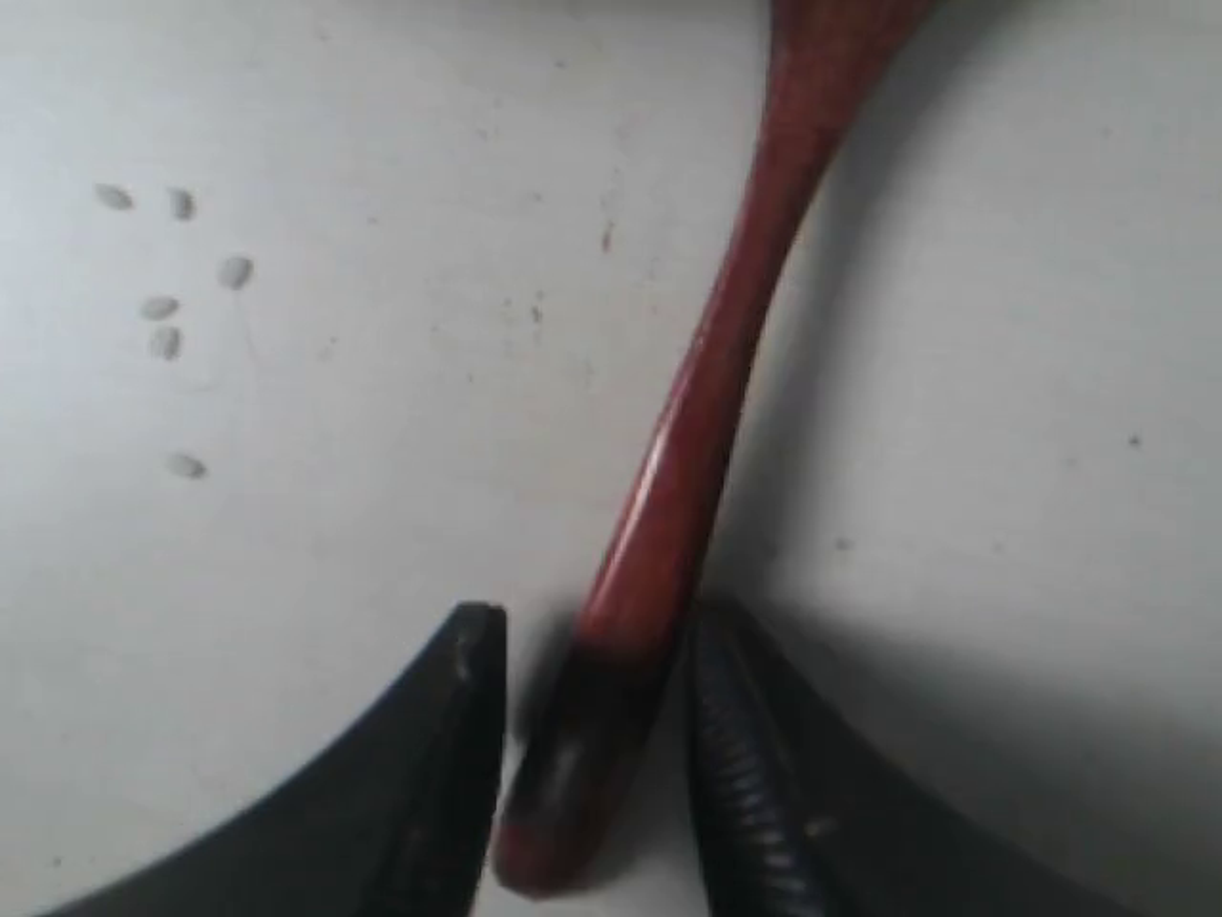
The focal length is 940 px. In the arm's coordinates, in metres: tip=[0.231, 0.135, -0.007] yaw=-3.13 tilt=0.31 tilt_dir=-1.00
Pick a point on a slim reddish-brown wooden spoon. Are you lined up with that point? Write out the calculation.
Slim reddish-brown wooden spoon: at (833, 46)
Going straight down, the gripper lands at: (604, 669)
Error right in the image ~ 0.026 m
Error up in the image ~ 0.078 m
Image right, in the arm's axes = (cos(yaw), sin(yaw)) = (cos(-3.13), sin(-3.13)) = (-1.000, -0.012)
Image up, in the arm's axes = (-sin(yaw), cos(yaw)) = (0.012, -1.000)
Move = error right * image right + error up * image up = 0.026 * (-1.000, -0.012) + 0.078 * (0.012, -1.000) = (-0.025, -0.078) m
New position = tip + move = (0.231, 0.135) + (-0.025, -0.078) = (0.206, 0.057) m
Distance to move = sqrt((-0.025)**2 + (-0.078)**2) = 0.082 m
Lined up (within 0.02 m)? 0.082 >= 0.02, so no
